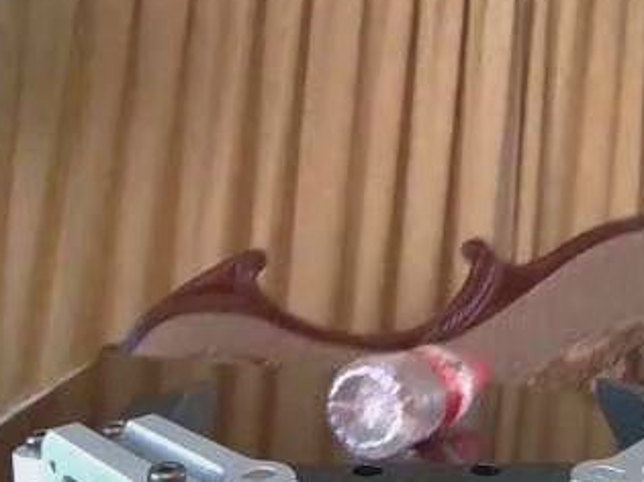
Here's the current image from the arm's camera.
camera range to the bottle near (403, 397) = 50 cm
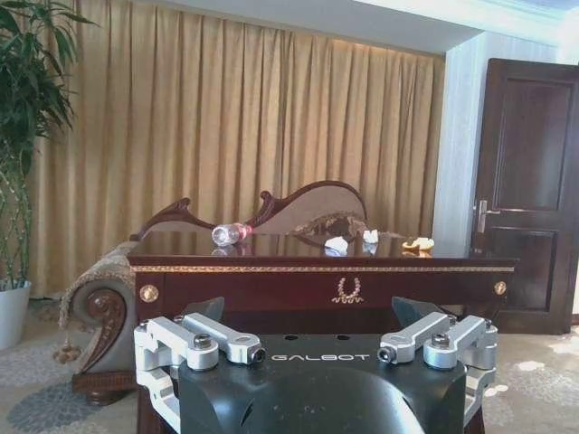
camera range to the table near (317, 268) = 99 cm
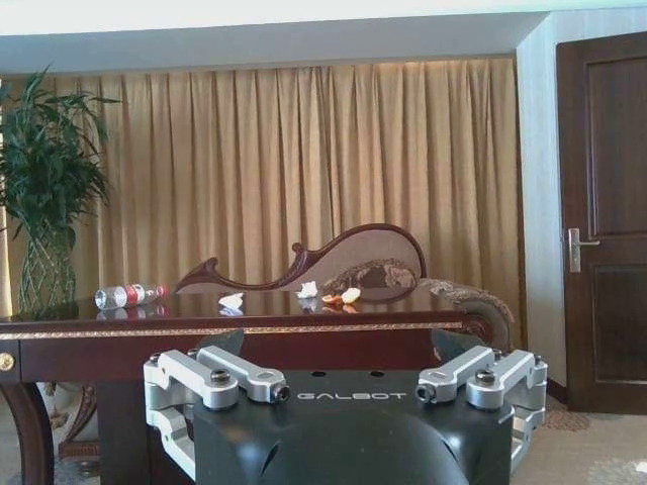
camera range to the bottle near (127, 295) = 113 cm
